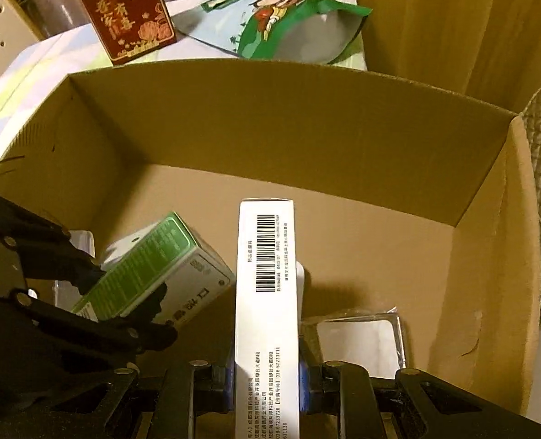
Which one is closer up, the surface at (304, 133) or the surface at (155, 12)?
A. the surface at (155, 12)
B. the surface at (304, 133)
B. the surface at (304, 133)
How far is the surface at (10, 372) from where the picture was taken?
A. 3.0 centimetres
B. 4.7 centimetres
C. 7.5 centimetres
D. 1.9 centimetres
C. 7.5 centimetres
Between the surface at (95, 245) and the surface at (304, 133), what's the distance?
A. 21.1 centimetres
B. 39.2 centimetres
A. 21.1 centimetres
Please tell me the depth of the surface at (500, 179) as seen from the camera.
A. 23.5 centimetres
B. 15.8 centimetres
B. 15.8 centimetres
